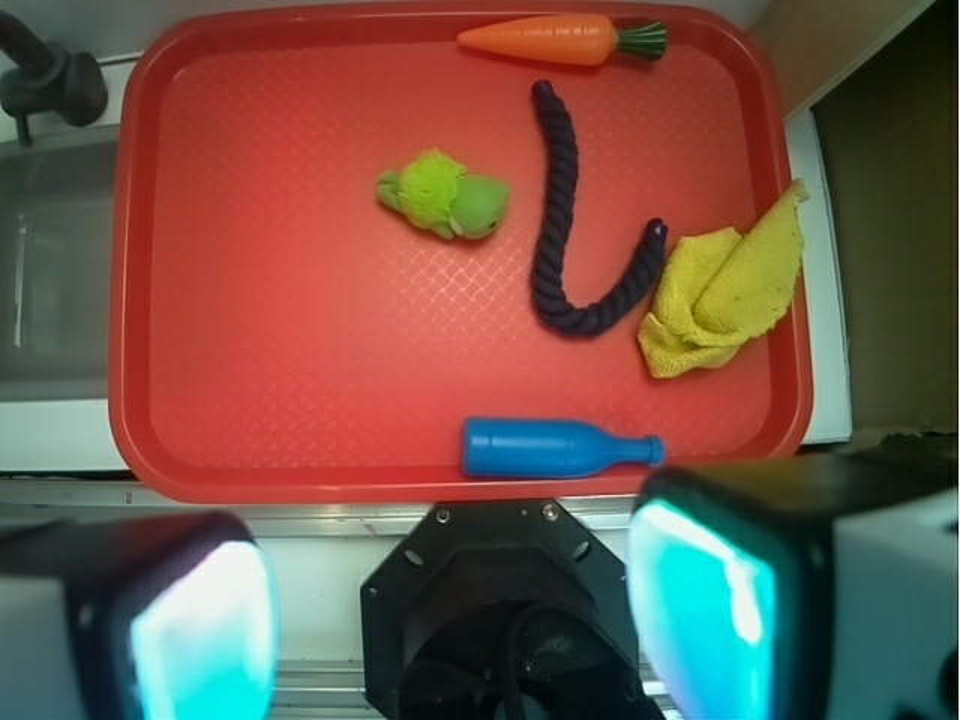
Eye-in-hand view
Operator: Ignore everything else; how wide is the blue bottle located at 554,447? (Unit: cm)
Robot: 3.1
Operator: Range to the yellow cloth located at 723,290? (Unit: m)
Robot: 0.279
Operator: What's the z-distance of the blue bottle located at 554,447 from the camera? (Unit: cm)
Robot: 26.3
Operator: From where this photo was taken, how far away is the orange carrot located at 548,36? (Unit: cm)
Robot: 29.0
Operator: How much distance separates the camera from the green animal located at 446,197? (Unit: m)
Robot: 0.261
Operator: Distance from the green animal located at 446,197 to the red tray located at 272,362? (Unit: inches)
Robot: 5.5
